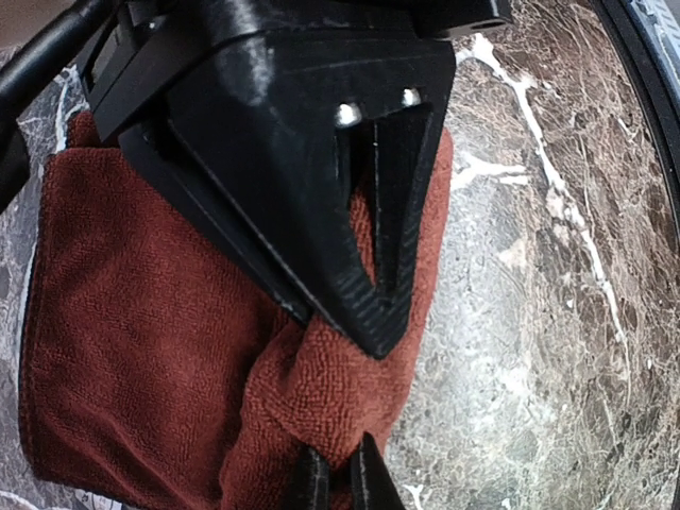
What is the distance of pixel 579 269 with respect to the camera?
14.0 centimetres

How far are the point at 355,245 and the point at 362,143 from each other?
34 millimetres

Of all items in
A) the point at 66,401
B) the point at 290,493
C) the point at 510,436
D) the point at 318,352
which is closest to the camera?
the point at 290,493

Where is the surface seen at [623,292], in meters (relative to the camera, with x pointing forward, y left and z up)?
(0.139, -0.144, -0.018)

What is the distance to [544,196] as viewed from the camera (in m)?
0.144

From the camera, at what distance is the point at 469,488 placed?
0.412 feet

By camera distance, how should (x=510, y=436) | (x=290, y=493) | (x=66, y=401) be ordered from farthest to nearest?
(x=510, y=436), (x=66, y=401), (x=290, y=493)

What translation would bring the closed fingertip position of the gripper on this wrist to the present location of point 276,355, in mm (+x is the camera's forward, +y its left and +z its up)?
(5, 17, 27)

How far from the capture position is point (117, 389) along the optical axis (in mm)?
111

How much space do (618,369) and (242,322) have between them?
0.572ft

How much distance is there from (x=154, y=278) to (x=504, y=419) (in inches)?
5.82

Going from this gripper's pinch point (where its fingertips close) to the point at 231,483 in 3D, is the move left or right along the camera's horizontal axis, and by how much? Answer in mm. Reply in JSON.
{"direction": "left", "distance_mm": 32}

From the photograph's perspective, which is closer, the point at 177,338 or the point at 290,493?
the point at 290,493

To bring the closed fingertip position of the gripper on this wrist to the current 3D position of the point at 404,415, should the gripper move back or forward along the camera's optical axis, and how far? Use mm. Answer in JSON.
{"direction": "forward", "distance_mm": 37}

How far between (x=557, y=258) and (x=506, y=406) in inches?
2.66

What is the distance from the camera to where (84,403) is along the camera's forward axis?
0.108 metres

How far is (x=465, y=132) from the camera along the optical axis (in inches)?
5.75

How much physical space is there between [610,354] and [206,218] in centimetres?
18.0

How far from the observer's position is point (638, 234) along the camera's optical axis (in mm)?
144

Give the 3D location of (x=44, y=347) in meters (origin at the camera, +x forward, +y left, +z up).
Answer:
(0.107, 0.110, -0.035)

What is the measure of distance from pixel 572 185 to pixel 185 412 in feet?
0.624

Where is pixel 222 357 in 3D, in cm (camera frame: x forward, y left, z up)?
(11.5, 3.6, -3.4)

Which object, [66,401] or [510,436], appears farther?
[510,436]

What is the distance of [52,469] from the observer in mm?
99

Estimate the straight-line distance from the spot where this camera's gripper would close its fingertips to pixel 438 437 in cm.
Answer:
5.7

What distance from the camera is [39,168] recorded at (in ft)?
0.453

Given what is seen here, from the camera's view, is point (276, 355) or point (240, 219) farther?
point (276, 355)
